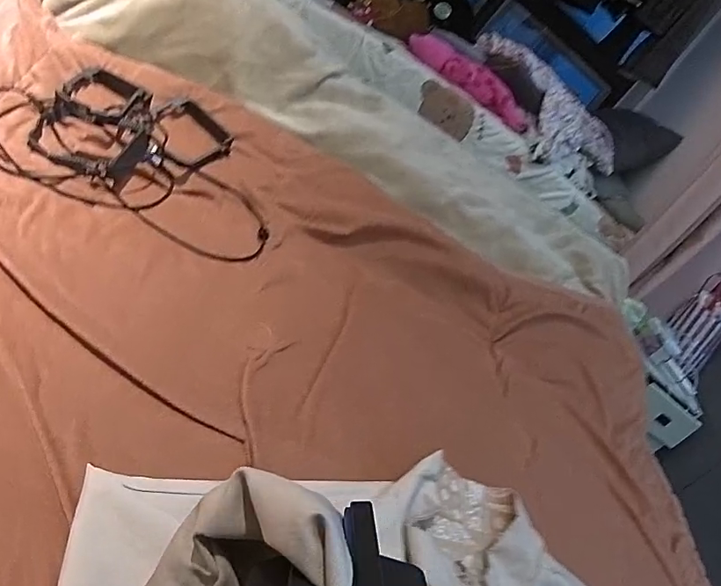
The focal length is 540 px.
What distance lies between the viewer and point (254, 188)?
2.406ft

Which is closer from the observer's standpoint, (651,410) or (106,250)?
(106,250)

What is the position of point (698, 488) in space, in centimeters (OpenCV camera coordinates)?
(123.1, 64.4, 158.9)

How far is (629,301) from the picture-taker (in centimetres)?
129.2

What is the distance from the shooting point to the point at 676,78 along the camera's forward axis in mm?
2178

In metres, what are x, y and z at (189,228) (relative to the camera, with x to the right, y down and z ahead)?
(-0.198, -0.079, 0.614)

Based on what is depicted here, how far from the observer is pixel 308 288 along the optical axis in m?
0.664

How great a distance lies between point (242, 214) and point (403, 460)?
37.2 centimetres

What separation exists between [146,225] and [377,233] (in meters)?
0.343

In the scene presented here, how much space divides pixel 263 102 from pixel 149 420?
2.297ft

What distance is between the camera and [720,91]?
1896 mm

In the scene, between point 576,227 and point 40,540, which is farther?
point 576,227

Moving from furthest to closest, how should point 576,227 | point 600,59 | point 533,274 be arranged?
1. point 600,59
2. point 576,227
3. point 533,274

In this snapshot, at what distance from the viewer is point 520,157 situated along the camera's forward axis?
66.39 inches

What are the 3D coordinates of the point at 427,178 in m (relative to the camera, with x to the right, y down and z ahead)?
(0.130, -0.223, 1.036)

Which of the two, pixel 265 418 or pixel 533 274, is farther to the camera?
pixel 533 274

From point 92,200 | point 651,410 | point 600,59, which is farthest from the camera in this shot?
point 600,59

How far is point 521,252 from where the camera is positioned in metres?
1.079

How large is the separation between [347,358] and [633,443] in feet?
2.132

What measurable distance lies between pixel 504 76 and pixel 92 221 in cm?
156.2

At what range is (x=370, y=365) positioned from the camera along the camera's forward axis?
62.3 centimetres

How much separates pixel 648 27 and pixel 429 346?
176.8 cm

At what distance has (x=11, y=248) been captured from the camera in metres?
0.424
